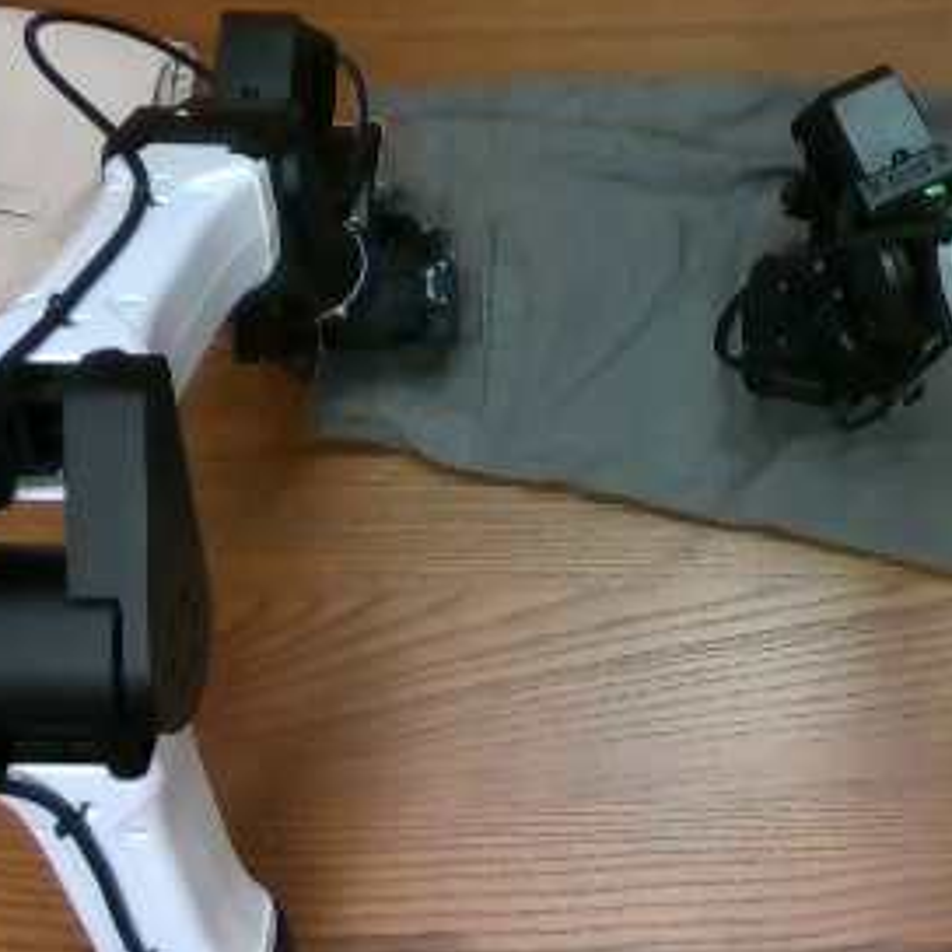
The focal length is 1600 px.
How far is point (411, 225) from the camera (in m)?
0.855
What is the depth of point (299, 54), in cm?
77.0
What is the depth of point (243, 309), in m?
0.857
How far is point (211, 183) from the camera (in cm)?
63.1
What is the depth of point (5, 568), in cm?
50.5
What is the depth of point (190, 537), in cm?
52.5
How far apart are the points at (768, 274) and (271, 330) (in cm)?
26.6
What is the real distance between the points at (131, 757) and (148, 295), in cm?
15.4
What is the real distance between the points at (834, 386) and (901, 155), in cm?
14.5
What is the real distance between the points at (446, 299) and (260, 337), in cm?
10.0
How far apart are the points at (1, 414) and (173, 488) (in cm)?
6.4
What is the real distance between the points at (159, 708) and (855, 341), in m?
0.414
